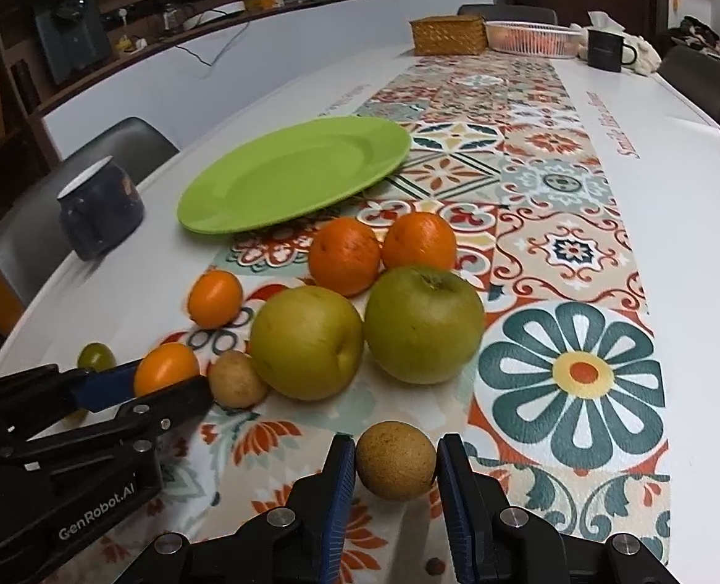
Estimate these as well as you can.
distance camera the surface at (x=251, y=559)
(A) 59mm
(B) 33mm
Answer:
A
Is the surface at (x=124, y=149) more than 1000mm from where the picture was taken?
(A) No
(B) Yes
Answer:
A
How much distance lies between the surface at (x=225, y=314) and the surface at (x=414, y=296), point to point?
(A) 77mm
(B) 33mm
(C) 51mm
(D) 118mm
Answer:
D
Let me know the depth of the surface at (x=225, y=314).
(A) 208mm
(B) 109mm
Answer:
A
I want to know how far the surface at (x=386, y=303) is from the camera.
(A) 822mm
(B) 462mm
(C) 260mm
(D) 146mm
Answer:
D
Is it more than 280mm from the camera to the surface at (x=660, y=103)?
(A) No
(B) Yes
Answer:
B
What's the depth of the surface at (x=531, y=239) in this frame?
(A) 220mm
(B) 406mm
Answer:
A
